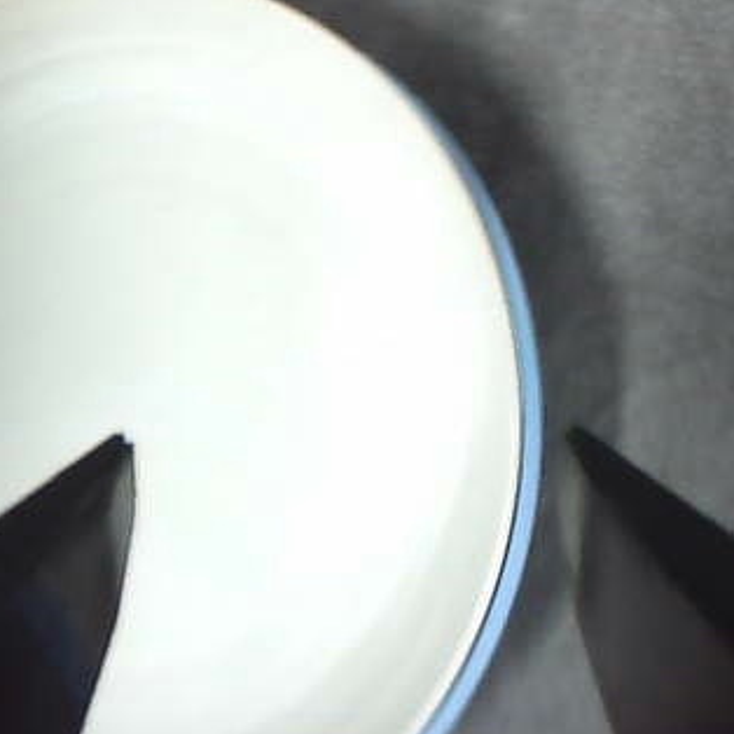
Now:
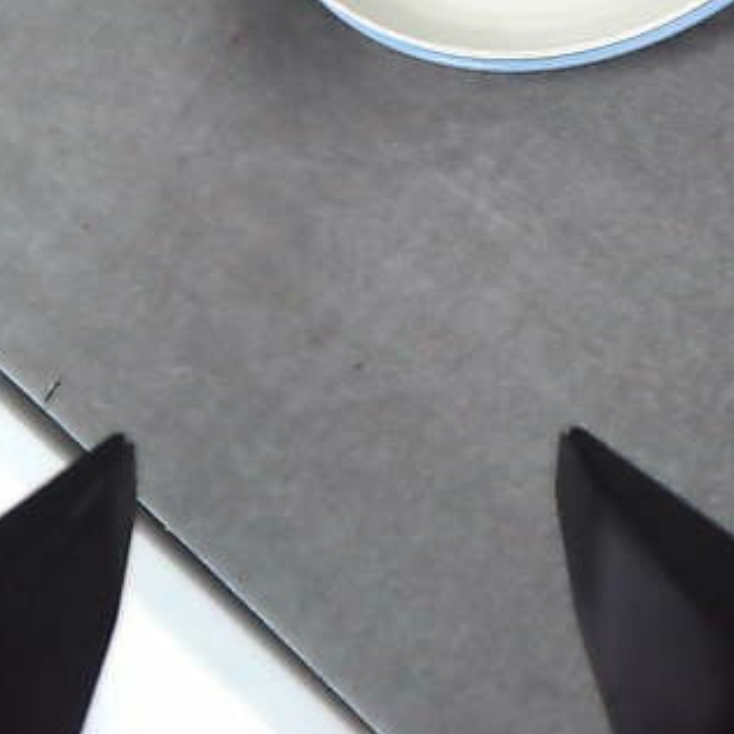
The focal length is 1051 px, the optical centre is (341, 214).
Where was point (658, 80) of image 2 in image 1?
out of view
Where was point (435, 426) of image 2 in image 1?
out of view
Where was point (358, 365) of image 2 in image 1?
out of view
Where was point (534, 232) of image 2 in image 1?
out of view
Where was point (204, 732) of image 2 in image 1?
out of view
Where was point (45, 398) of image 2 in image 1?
out of view
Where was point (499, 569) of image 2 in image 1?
out of view
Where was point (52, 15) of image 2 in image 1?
out of view
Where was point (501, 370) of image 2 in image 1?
out of view
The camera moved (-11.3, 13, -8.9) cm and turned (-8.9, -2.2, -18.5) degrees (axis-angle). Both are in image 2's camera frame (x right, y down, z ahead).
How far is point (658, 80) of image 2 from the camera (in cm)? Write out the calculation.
In image 1: out of view, so can't triangulate
Depth by eye ~ 32.2 cm
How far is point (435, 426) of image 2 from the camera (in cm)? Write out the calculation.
In image 1: out of view, so can't triangulate
Depth by eye ~ 32.2 cm
